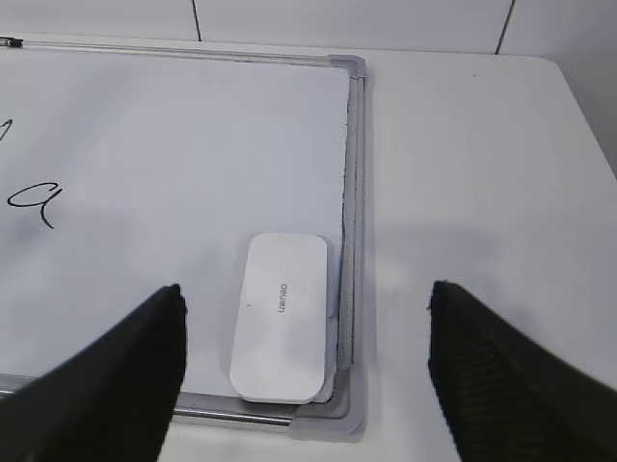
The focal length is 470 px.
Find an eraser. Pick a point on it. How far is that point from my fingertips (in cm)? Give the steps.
Where the fingertips would meet: pixel (306, 312), depth ≈ 12.1 cm
Eraser: pixel (281, 316), depth ≈ 34.9 cm
Ahead = object depth − fingertip depth = 34.9 − 12.1 = 22.8 cm
Right of the fingertips ≈ -2.0 cm
Down from the fingertips ≈ 5.0 cm
Straight-line distance = √(ahead² + right² + down²) = √(22.8² + (-2.0)² + 5.0²) = 23.4 cm
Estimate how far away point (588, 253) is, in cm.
41.2
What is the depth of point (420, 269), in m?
0.397
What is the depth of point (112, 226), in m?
0.419
